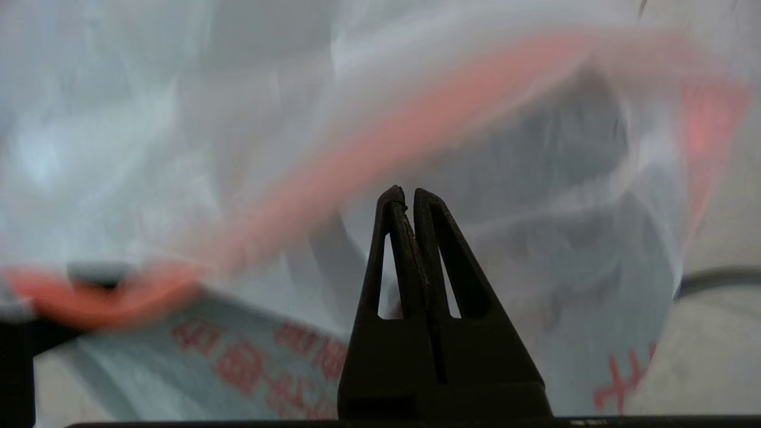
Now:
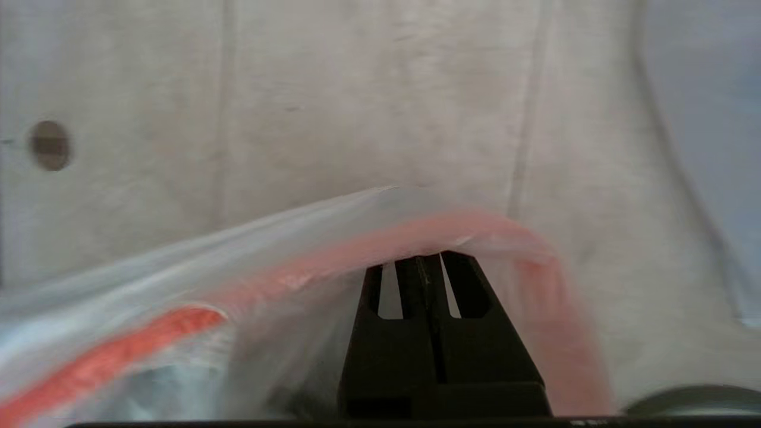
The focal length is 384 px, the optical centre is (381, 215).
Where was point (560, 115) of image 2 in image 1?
out of view
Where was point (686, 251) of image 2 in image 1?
out of view
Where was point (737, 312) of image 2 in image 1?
out of view
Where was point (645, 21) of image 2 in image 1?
out of view
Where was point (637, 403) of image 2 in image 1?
[686, 278]
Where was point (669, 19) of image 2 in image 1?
out of view
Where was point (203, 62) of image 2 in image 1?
out of view
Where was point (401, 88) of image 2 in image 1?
out of view
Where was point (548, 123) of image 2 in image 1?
out of view
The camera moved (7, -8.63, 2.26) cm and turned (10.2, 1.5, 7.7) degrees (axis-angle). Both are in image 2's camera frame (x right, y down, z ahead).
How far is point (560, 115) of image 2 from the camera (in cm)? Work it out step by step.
Match in image 1: out of view, so can't triangulate
Depth by eye: about 34.4 cm
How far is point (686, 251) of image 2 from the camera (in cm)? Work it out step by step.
Match in image 1: out of view, so can't triangulate
Depth by eye: about 33.5 cm
